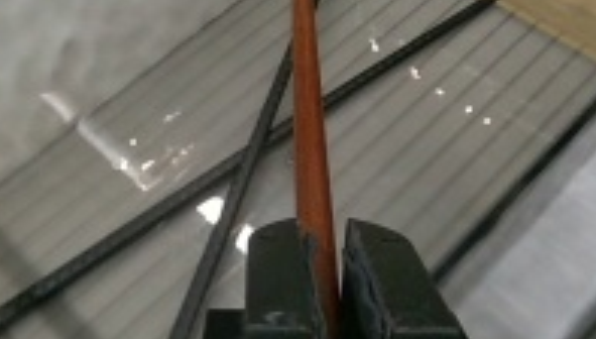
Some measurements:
> I need to know which of the surface at (x=228, y=231) and the surface at (x=216, y=19) is farther from the camera. Use a full sentence.
Comparing the surface at (x=228, y=231) with the surface at (x=216, y=19), the object at greater depth is the surface at (x=216, y=19).
> I need to know which of the surface at (x=261, y=301) and the surface at (x=240, y=252) is farther from the camera. Use a full sentence.
Comparing the surface at (x=261, y=301) with the surface at (x=240, y=252), the object at greater depth is the surface at (x=240, y=252).
> What distance is the surface at (x=364, y=101) from the camera at? Round it. Use a full sentence.
In this image, the depth of the surface at (x=364, y=101) is roughly 26 cm.
> How far does the surface at (x=288, y=134) lie from the point of view of this shot? Round it. Answer in a sentence.
The distance between the camera and the surface at (x=288, y=134) comes out to 25 cm.
> Along the viewing direction, how far away is the surface at (x=92, y=80)? Round it. Use a full sentence.
The surface at (x=92, y=80) has a depth from the camera of 25 cm.
